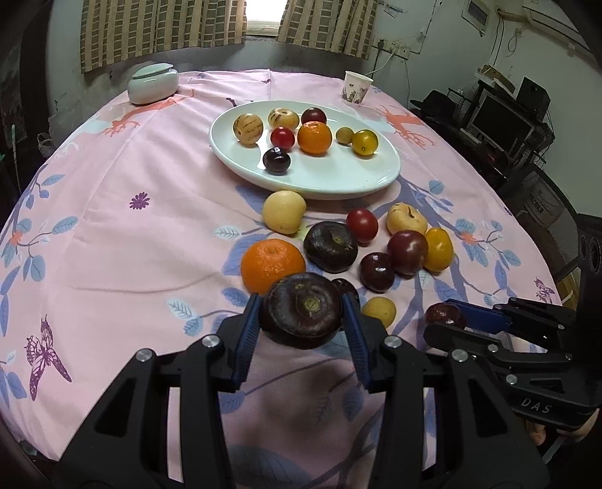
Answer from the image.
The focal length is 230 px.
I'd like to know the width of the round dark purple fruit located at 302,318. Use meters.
0.040

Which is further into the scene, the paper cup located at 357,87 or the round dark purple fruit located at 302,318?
paper cup

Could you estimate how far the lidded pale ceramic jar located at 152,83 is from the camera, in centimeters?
35.9

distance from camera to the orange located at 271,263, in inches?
5.9

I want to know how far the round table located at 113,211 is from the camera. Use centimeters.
18.8

